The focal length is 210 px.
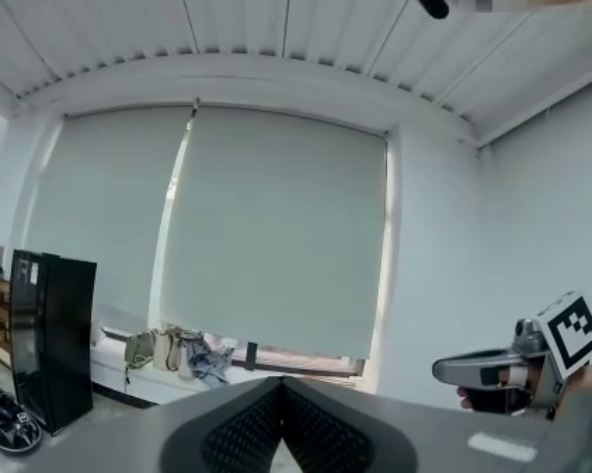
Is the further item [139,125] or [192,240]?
[139,125]

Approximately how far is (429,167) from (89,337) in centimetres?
289.9

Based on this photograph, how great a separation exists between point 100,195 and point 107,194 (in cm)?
8.5

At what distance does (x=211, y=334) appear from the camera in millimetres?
1419

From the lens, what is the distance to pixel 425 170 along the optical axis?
1.69m

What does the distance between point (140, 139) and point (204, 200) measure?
37.44 inches

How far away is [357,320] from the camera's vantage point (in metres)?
1.52

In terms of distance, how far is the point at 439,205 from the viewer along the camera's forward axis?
1637mm

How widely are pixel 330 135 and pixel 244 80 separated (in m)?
0.86

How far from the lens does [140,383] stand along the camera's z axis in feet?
3.41

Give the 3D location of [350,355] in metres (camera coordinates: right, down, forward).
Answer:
(0.436, 0.911, 1.453)

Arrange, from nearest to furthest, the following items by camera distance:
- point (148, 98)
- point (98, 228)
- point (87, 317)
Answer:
point (87, 317)
point (98, 228)
point (148, 98)

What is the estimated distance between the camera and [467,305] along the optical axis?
1500 mm

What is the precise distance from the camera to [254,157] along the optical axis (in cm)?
169.7

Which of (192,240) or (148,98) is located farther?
(148,98)

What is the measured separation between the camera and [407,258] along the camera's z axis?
1.49 meters

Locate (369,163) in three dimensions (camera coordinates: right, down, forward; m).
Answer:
(0.644, -0.649, 1.819)

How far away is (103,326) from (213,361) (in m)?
1.08

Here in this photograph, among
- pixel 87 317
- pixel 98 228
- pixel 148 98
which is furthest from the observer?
pixel 148 98

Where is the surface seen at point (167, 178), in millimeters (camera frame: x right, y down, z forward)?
(-1056, -513, 1591)

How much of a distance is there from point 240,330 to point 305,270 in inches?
26.22

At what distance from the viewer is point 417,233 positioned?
154.7cm
